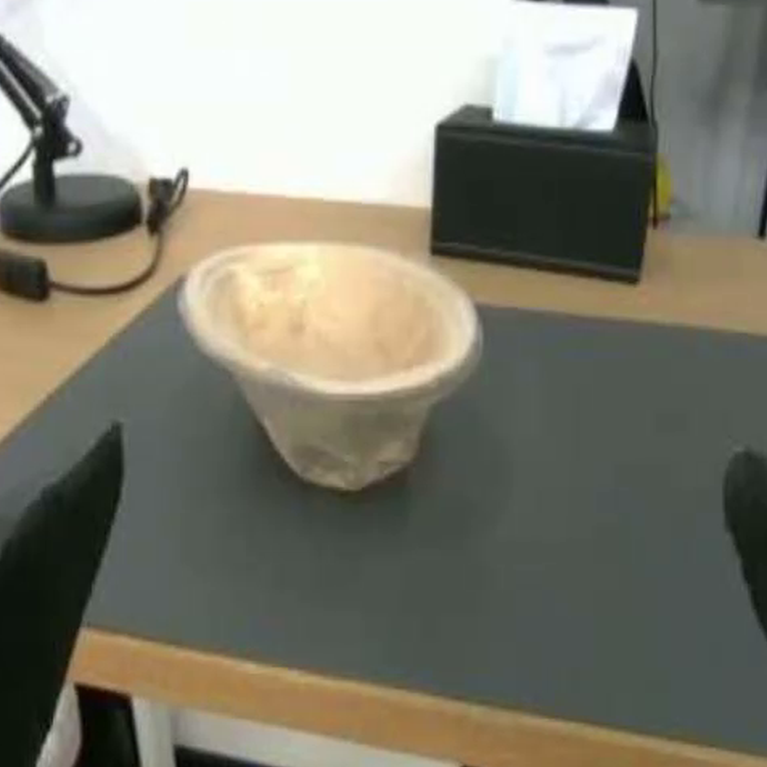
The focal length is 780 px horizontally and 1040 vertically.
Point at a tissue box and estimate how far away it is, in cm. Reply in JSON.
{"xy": [541, 198], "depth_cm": 70.7}
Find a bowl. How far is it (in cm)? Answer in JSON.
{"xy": [343, 340], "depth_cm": 50.4}
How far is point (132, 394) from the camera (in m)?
0.52
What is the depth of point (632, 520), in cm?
41.8
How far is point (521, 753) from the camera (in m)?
0.32
